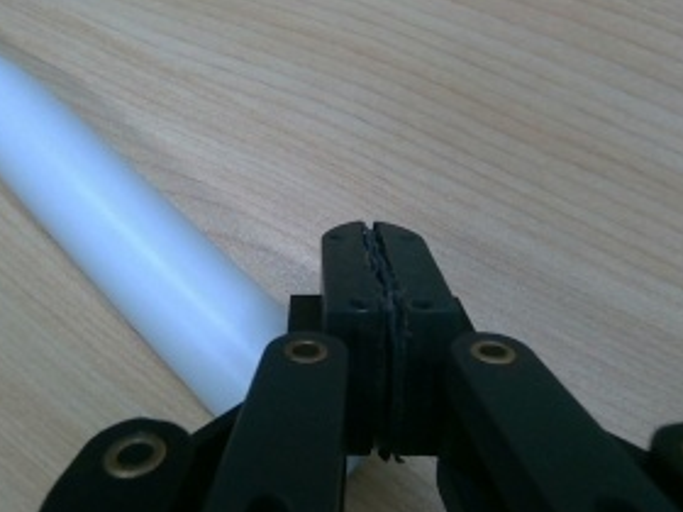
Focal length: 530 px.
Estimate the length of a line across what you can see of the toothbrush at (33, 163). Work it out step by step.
True span ~ 2.6 cm
Endpoints: (8, 187), (80, 121)
Span in the image = sqrt((80 - 8)**2 + (187 - 121)**2) = 98 px
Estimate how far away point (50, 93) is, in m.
0.152
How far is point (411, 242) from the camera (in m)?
0.094
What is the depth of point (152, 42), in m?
0.161
